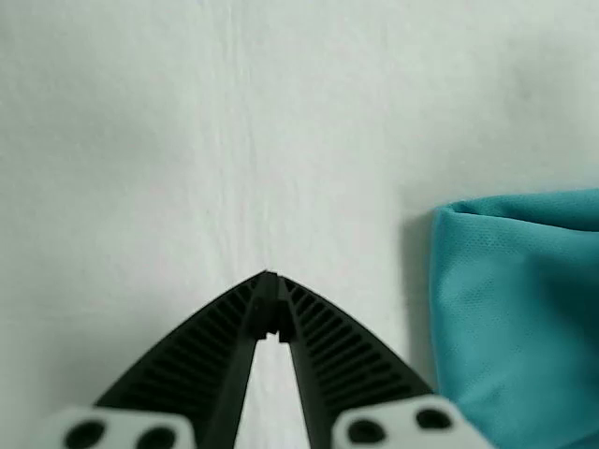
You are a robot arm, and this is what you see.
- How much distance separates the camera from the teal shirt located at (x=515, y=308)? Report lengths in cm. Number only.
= 21.3
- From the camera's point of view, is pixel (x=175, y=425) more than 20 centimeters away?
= Nope.
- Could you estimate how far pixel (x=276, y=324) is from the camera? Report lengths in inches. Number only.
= 4.9
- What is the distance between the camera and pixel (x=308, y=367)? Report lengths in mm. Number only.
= 93
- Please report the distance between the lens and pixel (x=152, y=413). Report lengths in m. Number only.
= 0.077
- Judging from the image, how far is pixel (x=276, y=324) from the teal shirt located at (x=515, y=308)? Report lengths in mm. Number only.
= 148
